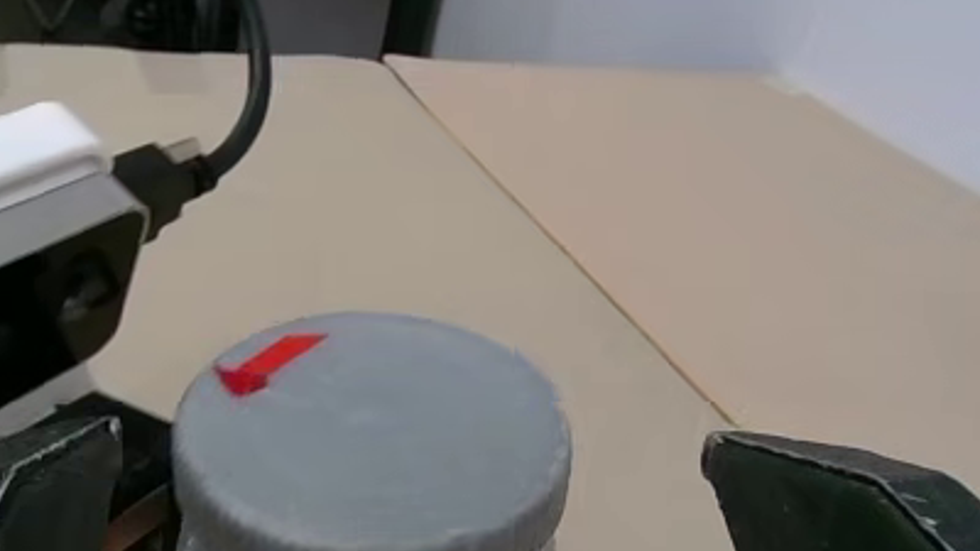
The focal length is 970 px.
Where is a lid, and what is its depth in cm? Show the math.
Location: (371, 444)
Opposite edges: (175, 461), (569, 461)
Span in the image = 569 - 175 = 394 px
Real span ~ 4.6 cm
Depth = focal length * real span / span in the image = 970 * 4.6 / 394 = 11.3 cm
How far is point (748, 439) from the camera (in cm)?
9.5
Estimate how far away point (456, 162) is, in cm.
60.4
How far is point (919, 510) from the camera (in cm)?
7.2
